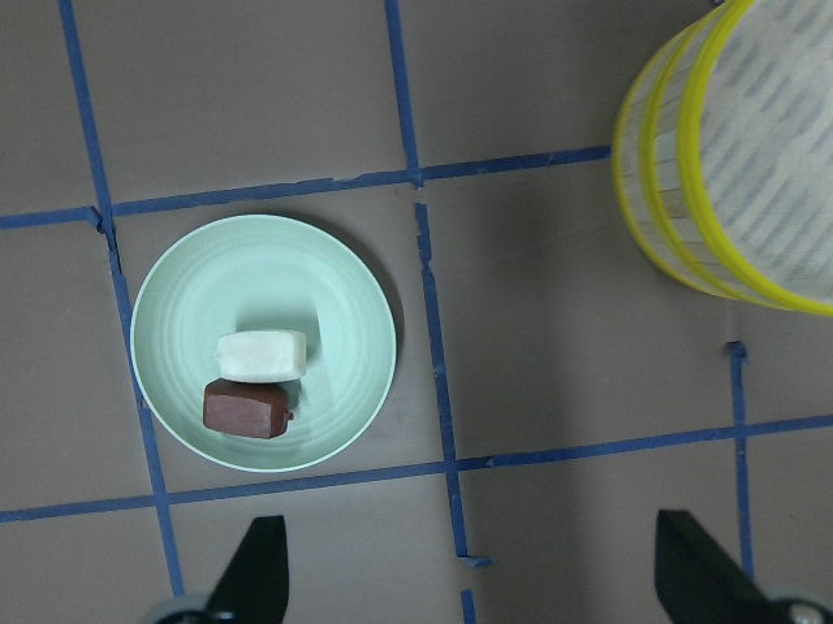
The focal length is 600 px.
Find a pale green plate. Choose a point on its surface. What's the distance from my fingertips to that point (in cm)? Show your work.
Where the fingertips would meet: pixel (466, 530), depth ≈ 16.0 cm
Pale green plate: pixel (253, 272), depth ≈ 47.1 cm
Ahead = object depth - fingertip depth = 47.1 - 16.0 = 31.1 cm
Right of the fingertips ≈ -14.3 cm
Down from the fingertips ≈ -9.0 cm
Total distance = sqrt(ahead^2 + right^2 + down^2) = sqrt(31.1^2 + (-14.3)^2 + (-9.0)^2) = 35.4 cm
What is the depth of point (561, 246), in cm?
47.7
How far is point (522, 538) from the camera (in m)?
0.511
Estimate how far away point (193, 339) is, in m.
0.476
